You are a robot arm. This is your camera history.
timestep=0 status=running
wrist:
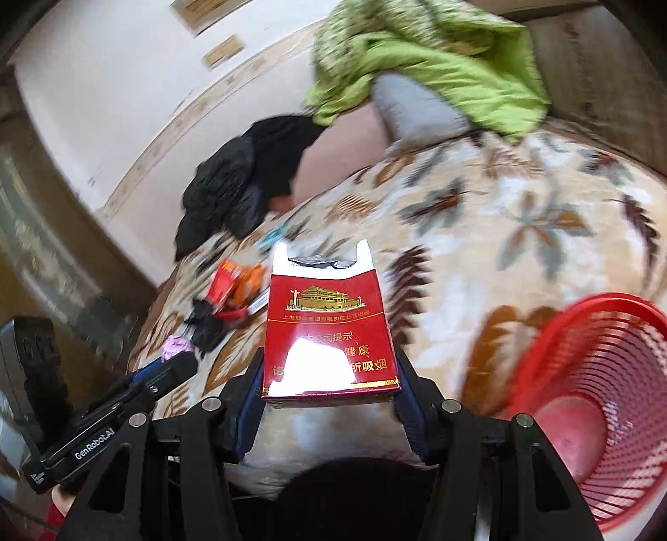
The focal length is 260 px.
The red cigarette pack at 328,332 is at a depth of 10.8 centimetres.
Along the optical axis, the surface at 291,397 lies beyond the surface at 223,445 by 2.9 centimetres.
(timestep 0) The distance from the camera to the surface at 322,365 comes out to 9.9 centimetres.
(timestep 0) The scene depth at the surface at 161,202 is 106.2 centimetres.
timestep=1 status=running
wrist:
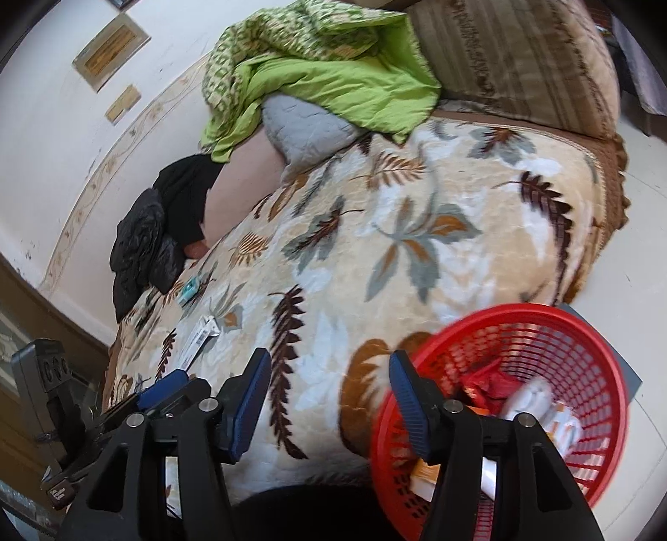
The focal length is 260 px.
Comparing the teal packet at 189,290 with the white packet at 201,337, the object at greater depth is the teal packet.
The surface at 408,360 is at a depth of 10.3 centimetres.
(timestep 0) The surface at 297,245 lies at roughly 55.8 centimetres from the camera.
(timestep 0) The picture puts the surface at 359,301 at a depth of 11.8 centimetres.
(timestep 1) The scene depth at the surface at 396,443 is 17.6 centimetres.
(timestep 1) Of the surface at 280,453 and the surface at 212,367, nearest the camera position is the surface at 280,453.
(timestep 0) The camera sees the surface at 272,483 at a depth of 25.3 centimetres.
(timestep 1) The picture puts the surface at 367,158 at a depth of 52.6 centimetres.
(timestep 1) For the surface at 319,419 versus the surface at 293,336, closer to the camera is the surface at 319,419.
